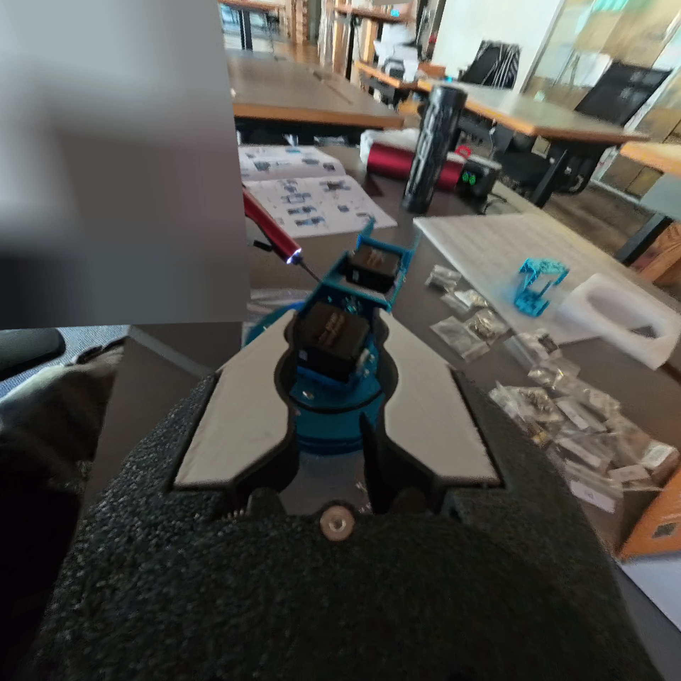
From the viewpoint of this photo, the spot at (432, 479) is 6 cm away.
From the viewpoint of this photo, the spot at (490, 310) is 38 cm away.
From the viewpoint of this photo, the spot at (30, 396) is 38 cm away.
From the viewpoint of this photo, the spot at (659, 41) is 288 cm away.
